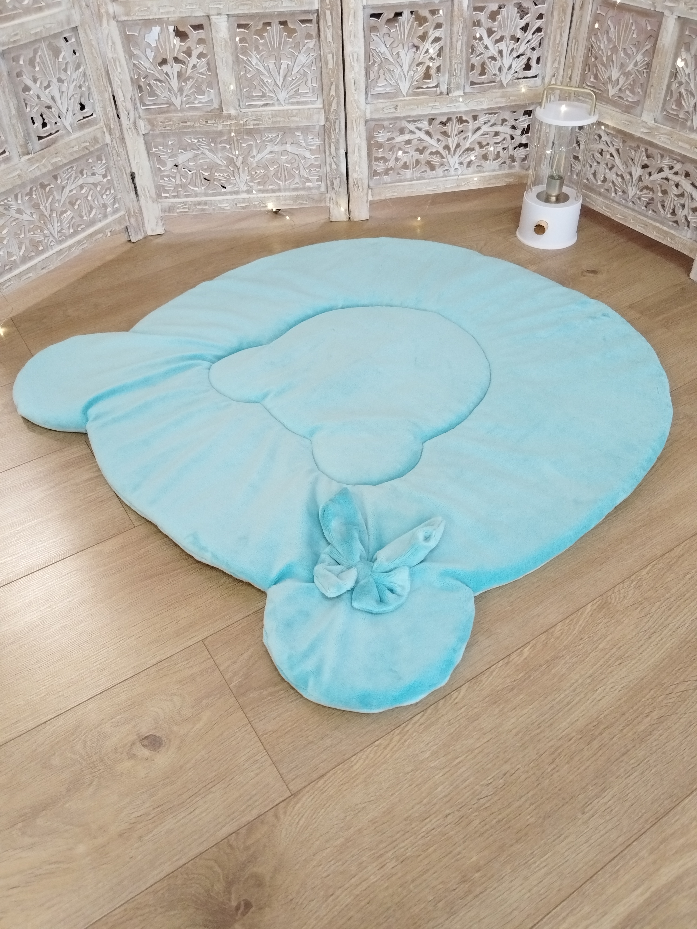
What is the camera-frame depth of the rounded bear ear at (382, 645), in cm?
84.2
